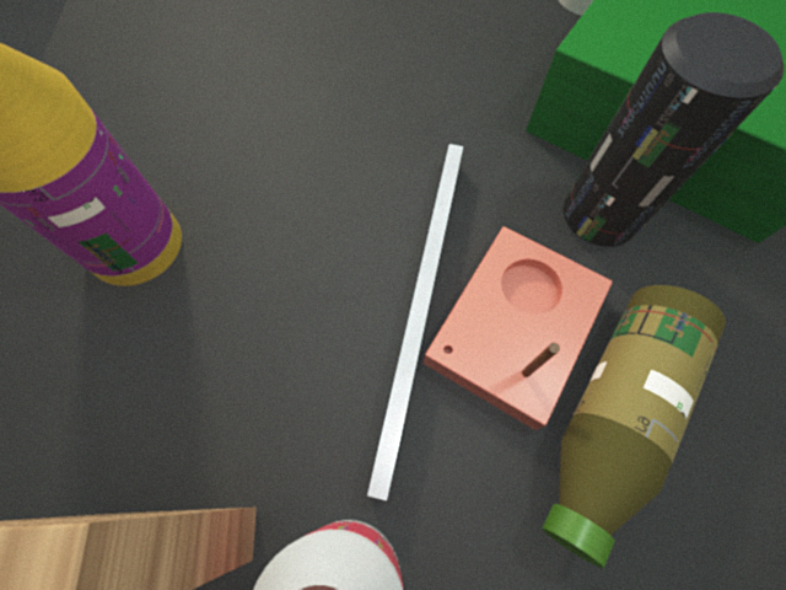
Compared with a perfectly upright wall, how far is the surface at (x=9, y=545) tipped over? roughly 90°
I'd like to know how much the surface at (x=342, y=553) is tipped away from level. roughly 58°
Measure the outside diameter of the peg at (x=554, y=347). roughly 5 millimeters
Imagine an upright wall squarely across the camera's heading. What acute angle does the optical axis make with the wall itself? roughly 24°
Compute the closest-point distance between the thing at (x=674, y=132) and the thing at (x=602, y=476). roughly 43 millimeters
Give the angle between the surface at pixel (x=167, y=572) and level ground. roughly 90°
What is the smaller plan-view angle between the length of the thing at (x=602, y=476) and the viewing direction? roughly 32°
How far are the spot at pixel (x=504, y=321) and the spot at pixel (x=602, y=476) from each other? roughly 95 millimeters
